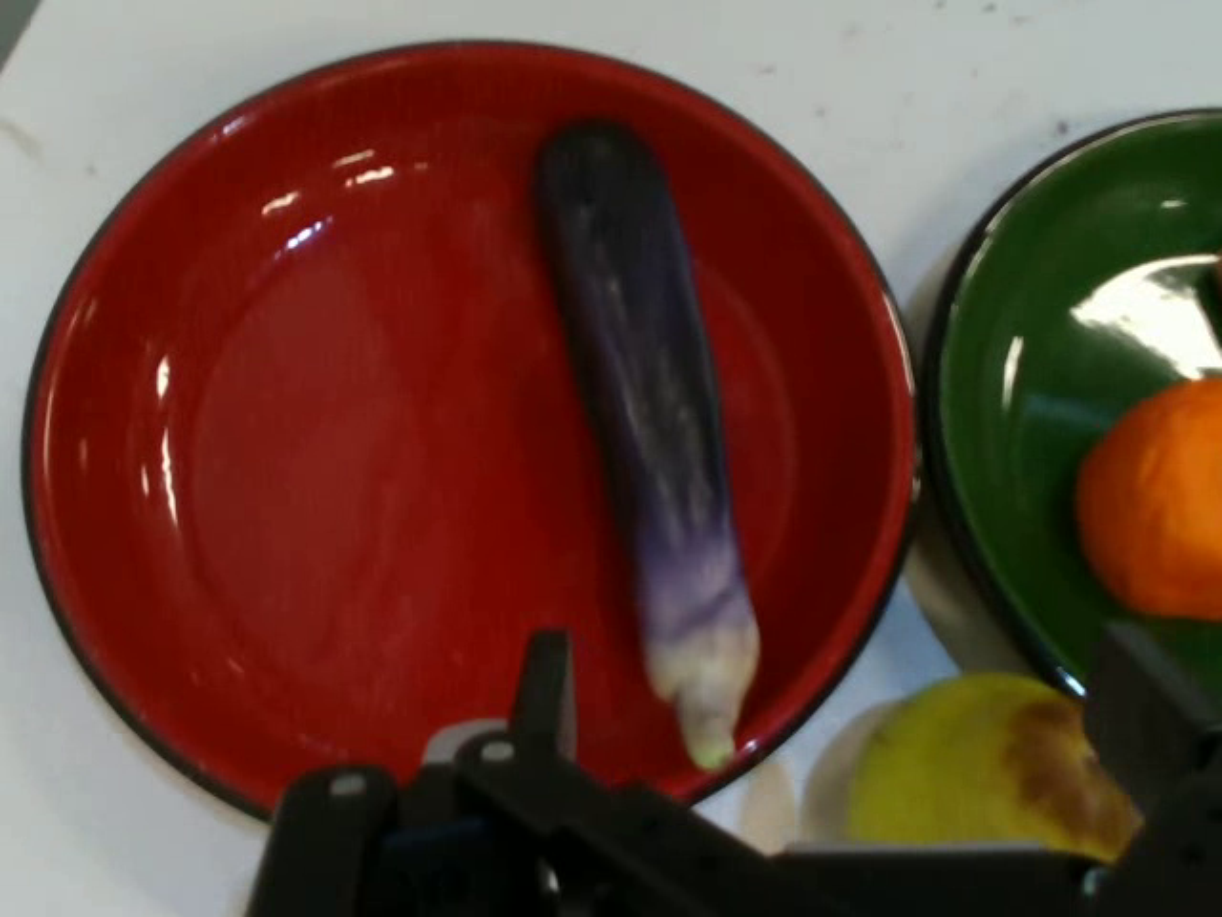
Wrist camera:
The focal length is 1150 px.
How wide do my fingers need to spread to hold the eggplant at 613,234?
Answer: Close to 3.2 centimetres.
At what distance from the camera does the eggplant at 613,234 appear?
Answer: Depth: 33.1 centimetres.
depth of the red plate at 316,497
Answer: Depth: 33.7 centimetres.
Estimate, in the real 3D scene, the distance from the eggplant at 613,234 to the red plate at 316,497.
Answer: Somewhere around 11.5 centimetres.
